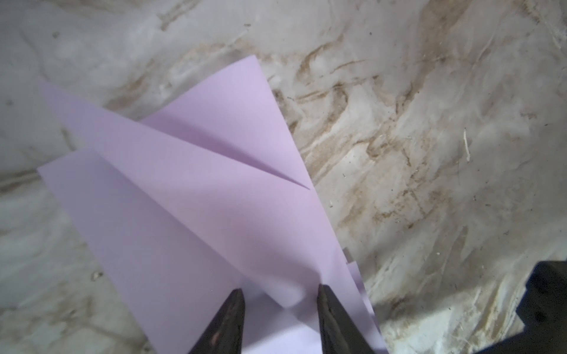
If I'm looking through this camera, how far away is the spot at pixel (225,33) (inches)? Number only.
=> 3.5
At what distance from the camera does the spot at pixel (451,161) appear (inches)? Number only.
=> 4.8
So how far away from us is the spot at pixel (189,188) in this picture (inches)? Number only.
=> 3.4
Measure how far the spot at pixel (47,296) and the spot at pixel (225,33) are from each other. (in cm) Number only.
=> 12.6
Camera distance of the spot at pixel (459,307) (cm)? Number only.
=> 13.0
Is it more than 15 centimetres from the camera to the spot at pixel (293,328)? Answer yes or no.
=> no
